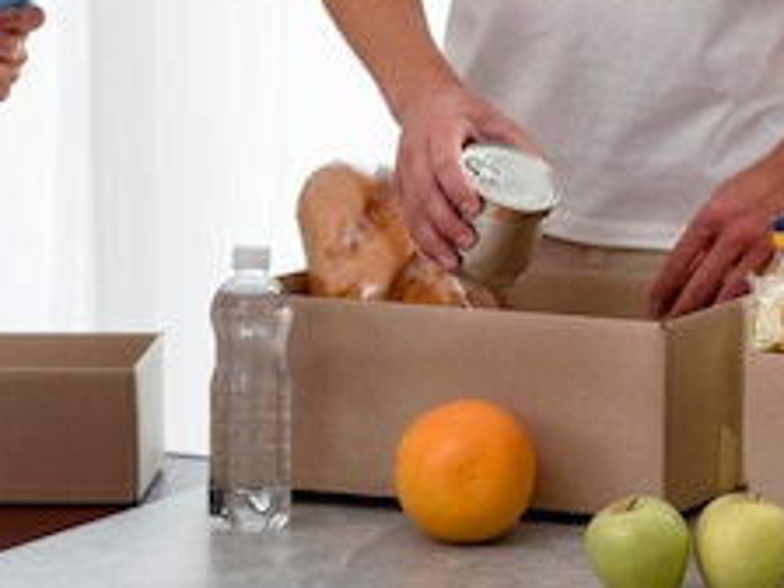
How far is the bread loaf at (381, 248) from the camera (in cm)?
456.4
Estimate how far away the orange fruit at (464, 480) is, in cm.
431.7
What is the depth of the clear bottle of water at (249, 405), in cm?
442.3
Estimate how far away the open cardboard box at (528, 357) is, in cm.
442.5
